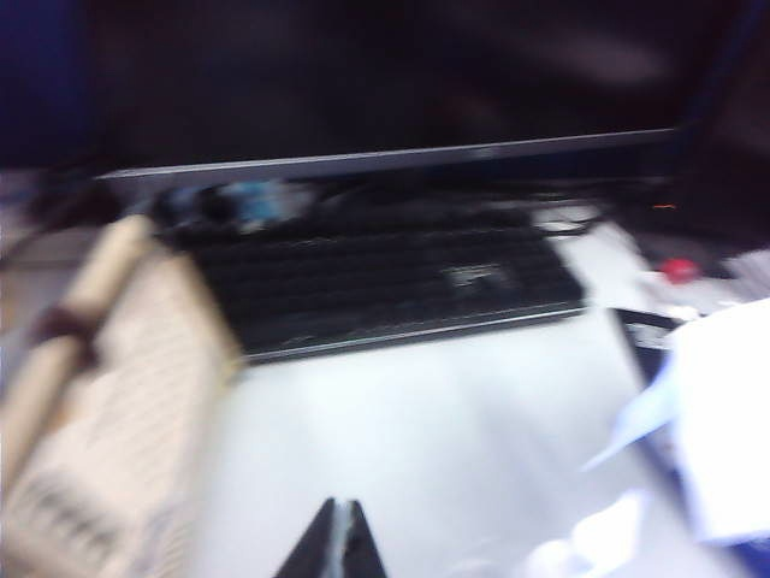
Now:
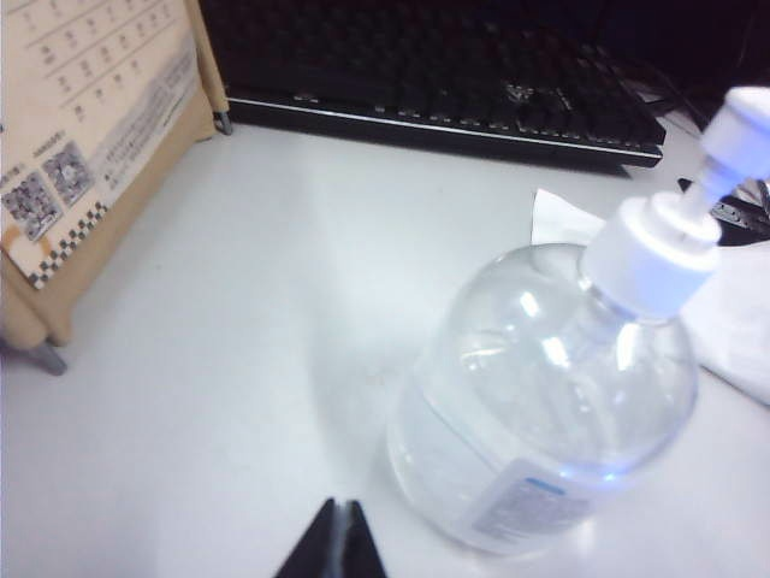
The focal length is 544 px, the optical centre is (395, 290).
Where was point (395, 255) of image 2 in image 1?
[387, 475]
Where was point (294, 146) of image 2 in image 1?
[293, 378]
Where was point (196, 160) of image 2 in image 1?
[221, 422]
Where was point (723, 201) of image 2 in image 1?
[649, 324]
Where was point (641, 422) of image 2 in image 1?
out of view
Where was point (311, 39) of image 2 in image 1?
[293, 281]
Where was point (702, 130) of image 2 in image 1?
[628, 240]
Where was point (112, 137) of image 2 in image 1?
[173, 476]
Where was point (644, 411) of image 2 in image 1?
out of view
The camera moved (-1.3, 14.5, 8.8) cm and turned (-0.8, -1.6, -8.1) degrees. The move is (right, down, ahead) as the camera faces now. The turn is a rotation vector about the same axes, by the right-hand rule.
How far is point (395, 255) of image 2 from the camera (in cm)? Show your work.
Same point in image 1: (387, 475)
Lens distortion: small
Corrected for the turn = (387, 475) rotated by (0.8, 1.6, 8.1) degrees = (377, 465)
Shift in y = 465 - 255 = 210 px
Pixels from centre = 465 - 290 = 175 px
Depth = (focal length * move down - pixels from centre * move ahead) / shift = (544 * 14.5 - 175 * 8.8) / 210 = (7888 - 1540) / 210 = 6348 / 210 = 30.2 cm
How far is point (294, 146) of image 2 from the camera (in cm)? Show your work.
Same point in image 1: (293, 378)
Lens distortion: small
Corrected for the turn = (293, 378) rotated by (0.8, 1.6, 8.1) degrees = (298, 356)
Shift in y = 356 - 146 = 210 px
Pixels from centre = 356 - 290 = 66 px
Depth = (focal length * move down - pixels from centre * move ahead) / shift = (544 * 14.5 - 66 * 8.8) / 210 = (7888 - 580.8) / 210 = 7307.2 / 210 = 34.8 cm
